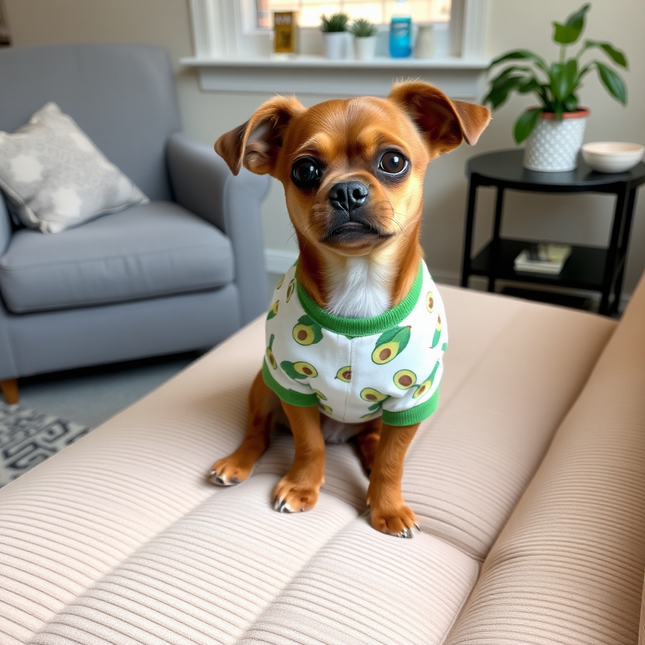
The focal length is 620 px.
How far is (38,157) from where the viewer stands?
2.10 meters

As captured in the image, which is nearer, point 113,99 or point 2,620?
point 2,620

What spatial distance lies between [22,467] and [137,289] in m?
0.61

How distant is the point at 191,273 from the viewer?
1978 millimetres

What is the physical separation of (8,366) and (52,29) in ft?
7.21

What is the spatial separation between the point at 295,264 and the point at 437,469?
44 cm

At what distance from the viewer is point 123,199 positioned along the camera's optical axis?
234cm

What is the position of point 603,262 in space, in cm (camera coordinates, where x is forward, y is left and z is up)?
(229, -104, 22)

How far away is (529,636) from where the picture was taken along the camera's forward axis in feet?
2.31

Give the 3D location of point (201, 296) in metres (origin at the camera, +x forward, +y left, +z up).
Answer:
(2.06, 0.40, 0.09)

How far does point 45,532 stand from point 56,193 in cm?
146

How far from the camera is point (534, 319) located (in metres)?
1.55

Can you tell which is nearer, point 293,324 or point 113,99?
point 293,324

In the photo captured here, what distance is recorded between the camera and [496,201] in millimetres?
2352

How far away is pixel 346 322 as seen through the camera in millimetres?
932

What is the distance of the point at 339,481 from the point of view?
43.3 inches

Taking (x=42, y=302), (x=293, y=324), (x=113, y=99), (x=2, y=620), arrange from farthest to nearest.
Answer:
1. (x=113, y=99)
2. (x=42, y=302)
3. (x=293, y=324)
4. (x=2, y=620)

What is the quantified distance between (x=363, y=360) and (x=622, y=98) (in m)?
1.52

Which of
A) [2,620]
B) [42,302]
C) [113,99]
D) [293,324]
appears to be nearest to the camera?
[2,620]

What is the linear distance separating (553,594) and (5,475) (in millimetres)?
1469

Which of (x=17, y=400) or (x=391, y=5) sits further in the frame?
(x=391, y=5)

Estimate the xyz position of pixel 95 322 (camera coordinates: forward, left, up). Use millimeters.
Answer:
(1969, 722, -1)

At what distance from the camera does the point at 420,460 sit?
1.11m
